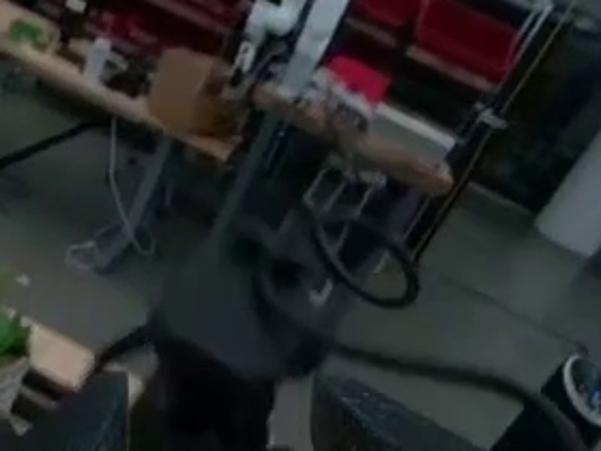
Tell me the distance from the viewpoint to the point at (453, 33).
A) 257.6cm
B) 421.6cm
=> B)
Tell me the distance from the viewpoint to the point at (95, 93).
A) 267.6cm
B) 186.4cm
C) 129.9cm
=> A)
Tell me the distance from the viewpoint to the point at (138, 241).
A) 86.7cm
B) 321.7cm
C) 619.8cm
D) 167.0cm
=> B)
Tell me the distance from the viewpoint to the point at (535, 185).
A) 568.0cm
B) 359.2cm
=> A)
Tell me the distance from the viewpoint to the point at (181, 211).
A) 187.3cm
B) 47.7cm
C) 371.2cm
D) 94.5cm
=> C)
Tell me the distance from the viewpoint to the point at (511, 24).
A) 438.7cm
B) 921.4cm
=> A)
